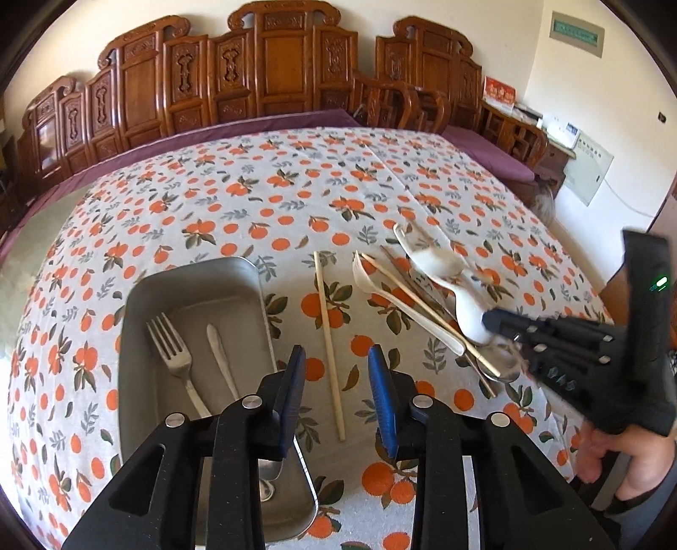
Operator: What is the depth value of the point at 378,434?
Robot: I'd say 17.6 centimetres.
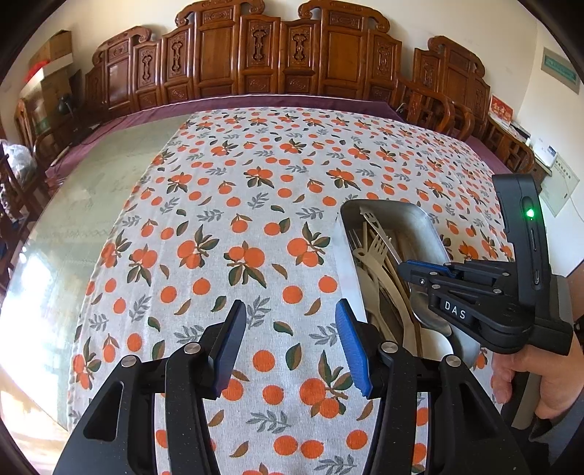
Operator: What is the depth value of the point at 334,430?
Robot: I'd say 15.3 centimetres.
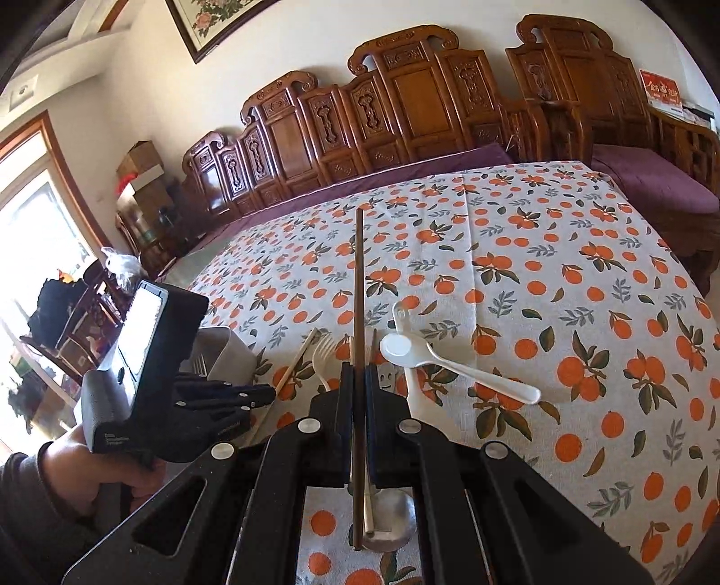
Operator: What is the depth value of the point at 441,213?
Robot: I'd say 42.3 centimetres.
